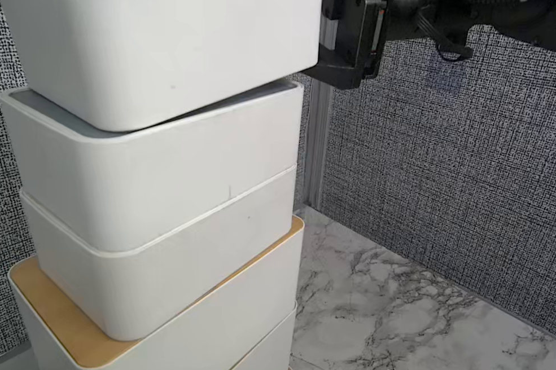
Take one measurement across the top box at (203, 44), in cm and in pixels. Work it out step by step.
Actual span ≈ 18.8 cm
Edges: (19, 56), (318, 38)
Span in pixels = √((318 - 19)² + (56 - 38)²) = 300 px
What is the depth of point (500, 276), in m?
0.725
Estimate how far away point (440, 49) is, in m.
0.324
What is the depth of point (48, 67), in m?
0.195
